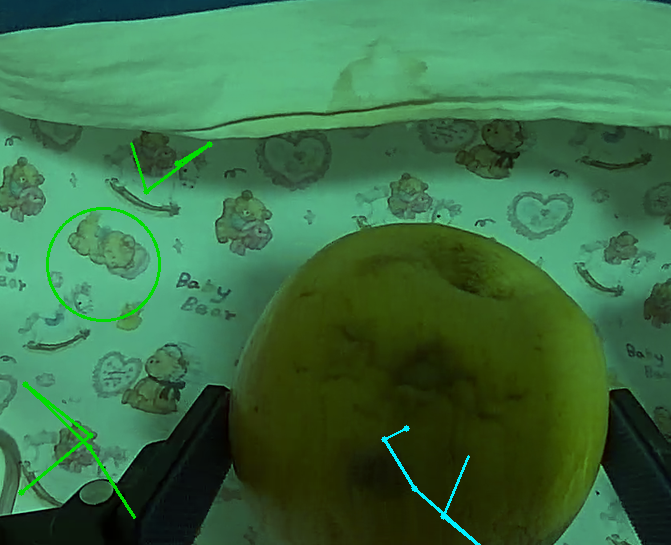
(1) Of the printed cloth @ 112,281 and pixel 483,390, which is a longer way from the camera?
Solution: The printed cloth @ 112,281
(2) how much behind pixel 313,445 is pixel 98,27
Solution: About 0.036 m
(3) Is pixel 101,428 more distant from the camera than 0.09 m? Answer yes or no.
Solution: Yes
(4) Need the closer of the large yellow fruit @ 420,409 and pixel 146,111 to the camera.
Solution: The large yellow fruit @ 420,409
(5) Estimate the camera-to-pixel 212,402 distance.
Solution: About 0.108 m
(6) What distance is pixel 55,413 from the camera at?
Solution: About 0.196 m
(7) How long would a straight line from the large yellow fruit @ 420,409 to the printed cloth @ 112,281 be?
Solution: About 0.218 m
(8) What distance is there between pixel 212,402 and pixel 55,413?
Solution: About 0.141 m
